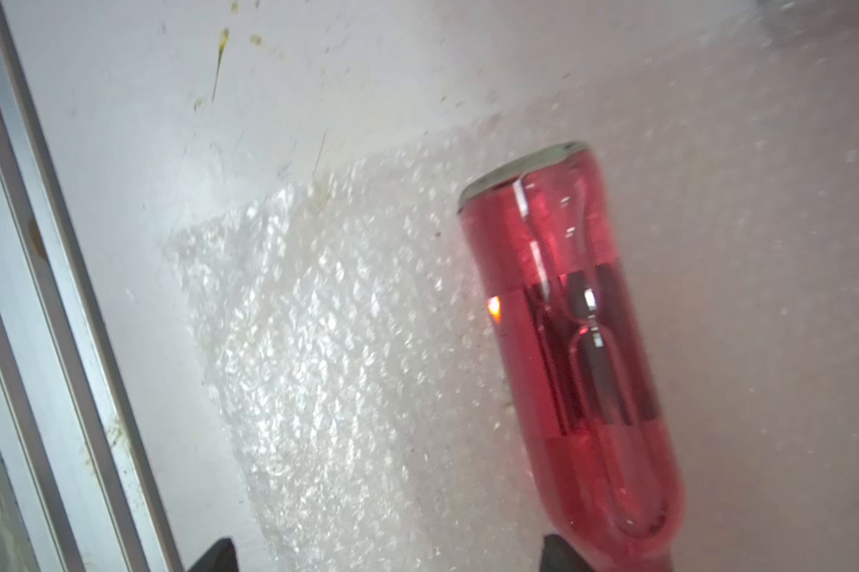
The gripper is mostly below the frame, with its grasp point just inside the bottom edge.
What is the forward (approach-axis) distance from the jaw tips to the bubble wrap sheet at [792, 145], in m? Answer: About 0.147 m
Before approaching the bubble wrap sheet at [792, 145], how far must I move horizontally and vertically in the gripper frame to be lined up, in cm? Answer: 18.7 cm to the right, 7.5 cm up
